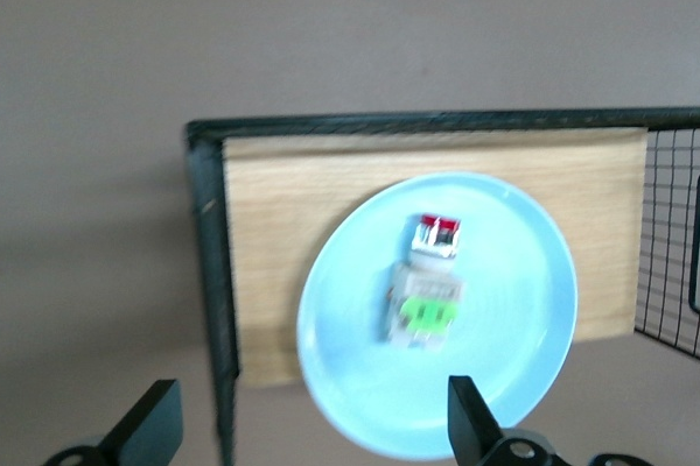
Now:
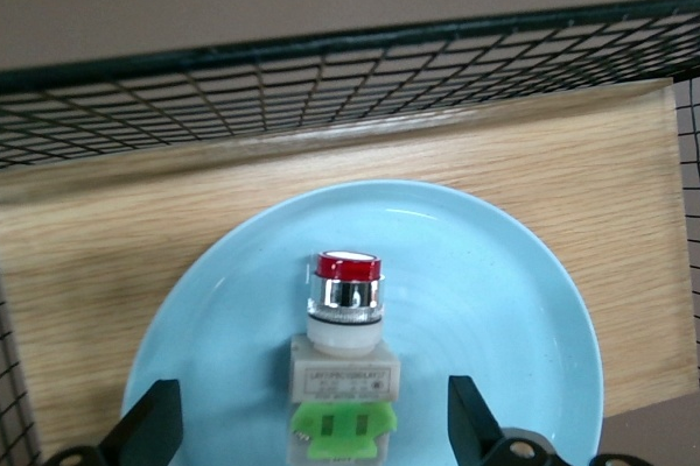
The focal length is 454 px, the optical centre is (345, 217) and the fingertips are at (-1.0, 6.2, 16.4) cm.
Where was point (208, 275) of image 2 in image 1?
[356, 219]
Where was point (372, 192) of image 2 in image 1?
[456, 180]
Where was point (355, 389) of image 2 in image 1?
[439, 294]
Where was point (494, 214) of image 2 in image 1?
[527, 204]
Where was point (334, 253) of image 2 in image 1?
[431, 214]
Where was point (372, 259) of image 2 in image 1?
[456, 220]
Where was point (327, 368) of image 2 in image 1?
[425, 280]
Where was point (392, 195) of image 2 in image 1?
[467, 183]
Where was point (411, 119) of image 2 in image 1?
[483, 136]
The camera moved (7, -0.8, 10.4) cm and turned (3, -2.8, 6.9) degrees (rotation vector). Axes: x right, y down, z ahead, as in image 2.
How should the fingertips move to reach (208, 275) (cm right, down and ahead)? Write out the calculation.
Same point in image 1: (356, 219)
Lens distortion: small
Without the rotation = (356, 219) rotated by (-3, 2.8, -6.9) degrees = (380, 240)
Parallax in x = 380 - 208 = 172 px
Pixels from centre = 380 - 345 = 35 px
Depth = (focal length * move right - pixels from centre * move ahead) / parallax = (454 * 7 - 35 * 10.4) / 172 = (3178 - 364) / 172 = 2814 / 172 = 16.4 cm
Right of the camera = (x - centre x) * depth / focal length = (208 - 345) * 16.4 / 454 = -4.9 cm
Down from the camera = (y - centre y) * depth / focal length = (275 - 217) * 16.4 / 454 = 2.1 cm
Offset = (right, down, depth) - fingertips = (-4.9, 2.1, 16.4) - (-1.0, 6.2, 16.4) = (-3.9, -4.1, 0.0) cm
Would the fingertips close on that exact spot? no
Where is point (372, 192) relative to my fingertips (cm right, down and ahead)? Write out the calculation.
Same point in image 1: (456, 180)
Lens distortion: small
Without the rotation = (456, 180) rotated by (-3, 2.8, -6.9) degrees = (475, 189)
Parallax in x = 475 - 372 = 103 px
Pixels from centre = 475 - 345 = 130 px
Depth = (focal length * move right - pixels from centre * move ahead) / parallax = (454 * 7 - 130 * 10.4) / 103 = (3178 - 1352) / 103 = 1826 / 103 = 17.7 cm
Right of the camera = (x - centre x) * depth / focal length = (372 - 345) * 17.7 / 454 = 1.1 cm
Down from the camera = (y - centre y) * depth / focal length = (192 - 217) * 17.7 / 454 = -1.0 cm
Offset = (right, down, depth) - fingertips = (1.1, -1.0, 17.7) - (-1.0, 6.2, 16.4) = (2.1, -7.2, 1.3) cm
Would the fingertips close on that exact spot? no
